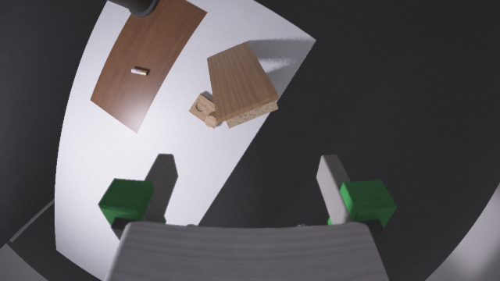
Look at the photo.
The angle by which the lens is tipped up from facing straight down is 18 degrees.
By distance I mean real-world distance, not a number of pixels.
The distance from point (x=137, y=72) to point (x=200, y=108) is 0.212 metres.
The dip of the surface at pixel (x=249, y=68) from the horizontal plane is 59 degrees.
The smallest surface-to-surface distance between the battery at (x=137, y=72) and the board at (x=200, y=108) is 0.162 metres.
